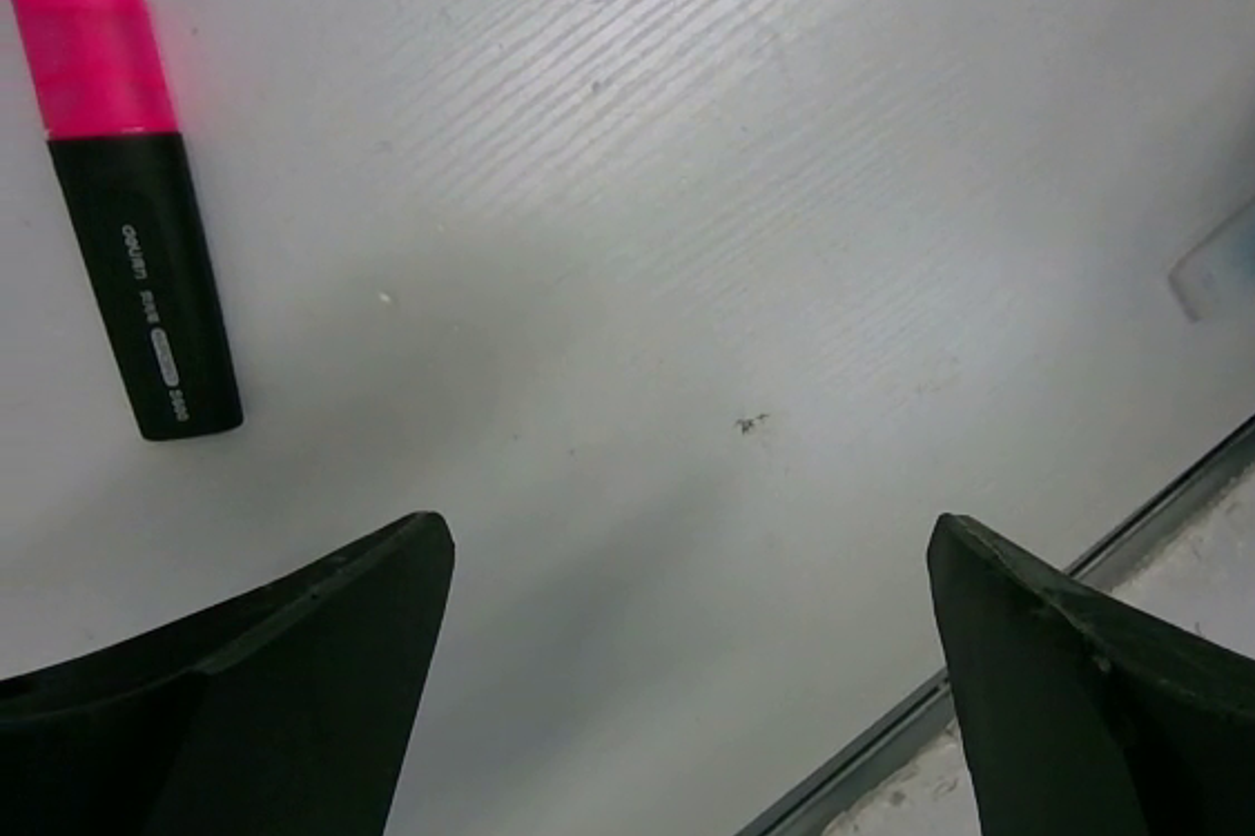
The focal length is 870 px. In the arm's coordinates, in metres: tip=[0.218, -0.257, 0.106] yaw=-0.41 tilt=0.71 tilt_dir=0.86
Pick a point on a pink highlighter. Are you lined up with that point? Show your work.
Pink highlighter: at (85, 30)
Spot straight below the gripper: (607, 417)
Offset right in the image ≈ -0.114 m
Offset up in the image ≈ 0.097 m
Image right, in the arm's axes = (cos(yaw), sin(yaw)) = (cos(-0.41), sin(-0.41)) = (0.917, -0.399)
Image up, in the arm's axes = (-sin(yaw), cos(yaw)) = (0.399, 0.917)
Move = offset right * image right + offset up * image up = -0.114 * (0.917, -0.399) + 0.097 * (0.399, 0.917) = (-0.066, 0.134) m
Goal = tip + move = (0.218, -0.257) + (-0.066, 0.134) = (0.152, -0.123) m
Length of the move = sqrt((-0.066)^2 + 0.134^2) = 0.149 m
Lined up (within 0.02 m)? 0.149 >= 0.02, so no
